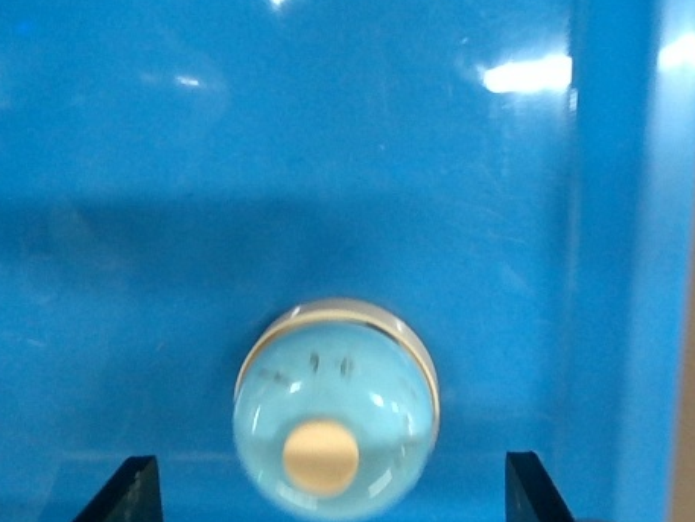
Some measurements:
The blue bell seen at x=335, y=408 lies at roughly 6 in from the camera.
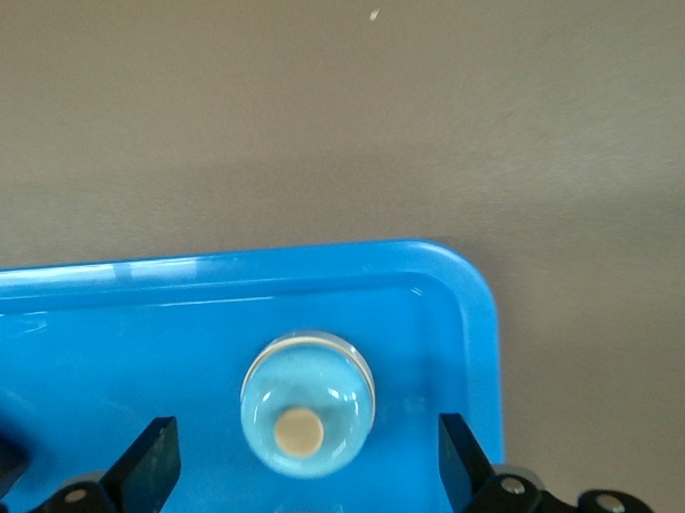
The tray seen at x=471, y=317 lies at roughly 7 in from the camera.
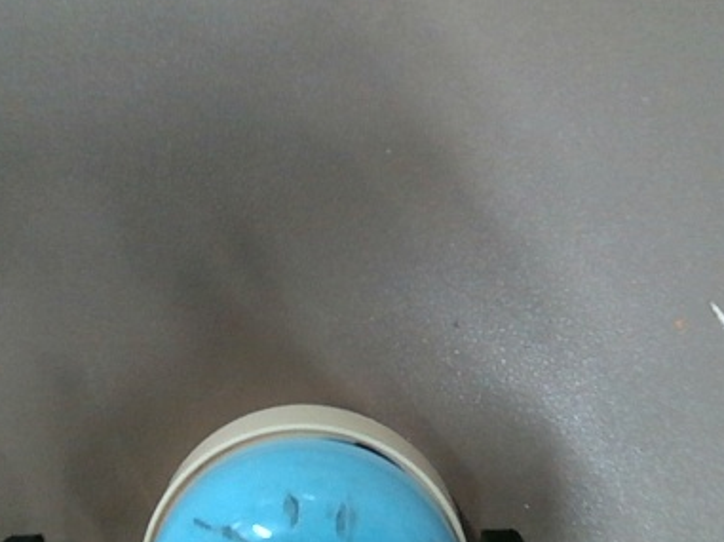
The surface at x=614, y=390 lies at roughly 6 in from the camera.
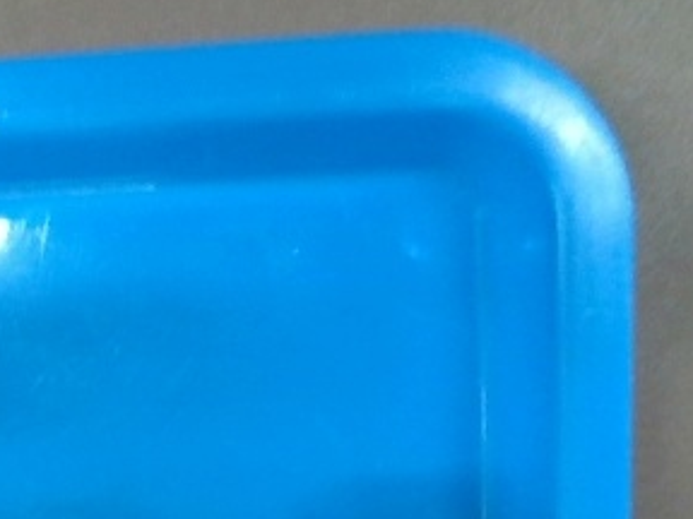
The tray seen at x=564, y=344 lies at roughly 7 in from the camera.
